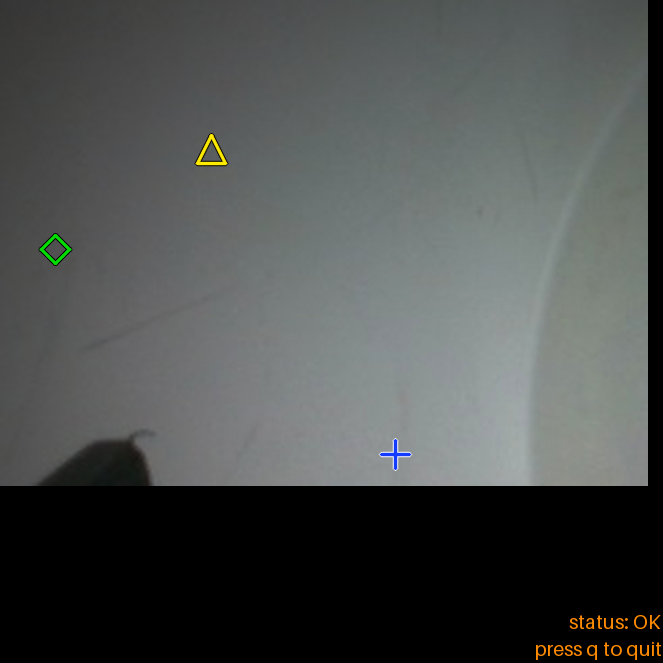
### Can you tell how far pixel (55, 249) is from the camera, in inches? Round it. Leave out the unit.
8

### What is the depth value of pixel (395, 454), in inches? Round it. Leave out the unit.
8

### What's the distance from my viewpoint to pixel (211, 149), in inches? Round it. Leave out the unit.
8

